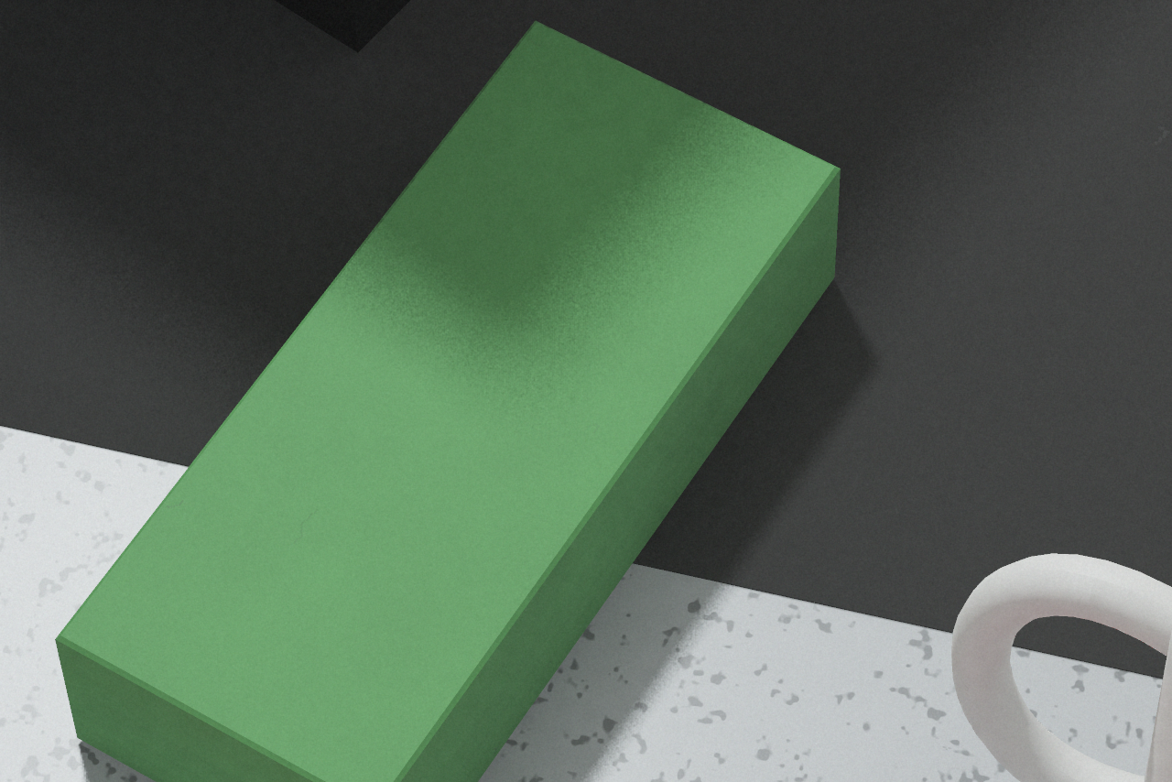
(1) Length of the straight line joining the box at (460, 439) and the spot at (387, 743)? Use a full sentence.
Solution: The Euclidean distance from the box at (460, 439) to the spot at (387, 743) measures 2.4 inches.
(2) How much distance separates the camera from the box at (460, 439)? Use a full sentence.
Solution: The box at (460, 439) lies at roughly 32.1 inches from the camera.
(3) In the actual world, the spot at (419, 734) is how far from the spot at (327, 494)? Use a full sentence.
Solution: The estimated distance from the spot at (327, 494) to the spot at (419, 734) is 2.0 inches.
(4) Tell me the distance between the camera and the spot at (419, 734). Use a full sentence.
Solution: The distance between the lens and the spot at (419, 734) is 30.8 inches.
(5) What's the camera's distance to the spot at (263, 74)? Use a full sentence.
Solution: The camera sees the spot at (263, 74) at a depth of 35.7 inches.
